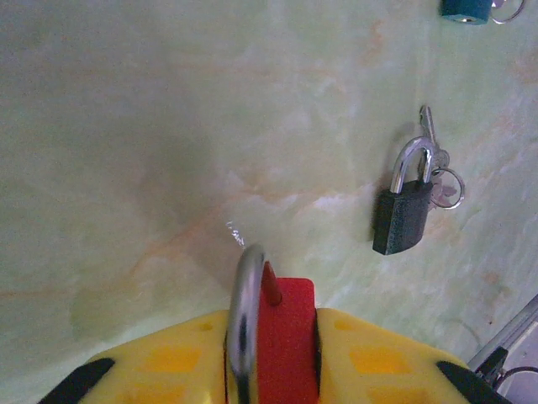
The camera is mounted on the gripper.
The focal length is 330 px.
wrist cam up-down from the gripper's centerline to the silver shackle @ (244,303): 23 mm up
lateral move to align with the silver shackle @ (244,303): 6 mm to the left
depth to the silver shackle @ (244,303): 66 mm
